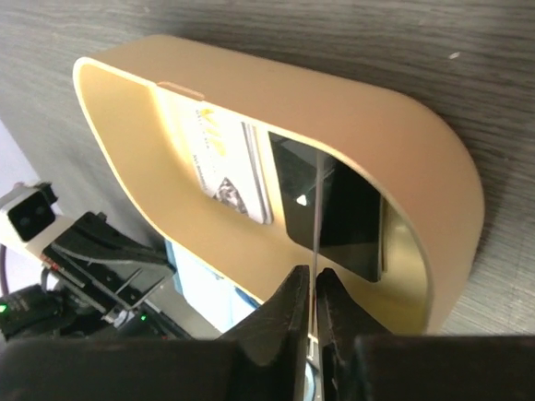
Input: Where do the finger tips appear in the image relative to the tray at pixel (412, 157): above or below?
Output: In the image, the finger tips are below the tray at pixel (412, 157).
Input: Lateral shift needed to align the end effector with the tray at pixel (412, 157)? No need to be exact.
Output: 3 cm to the right or so.
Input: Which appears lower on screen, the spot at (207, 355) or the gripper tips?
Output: In the image, the spot at (207, 355) appears lower than the gripper tips.
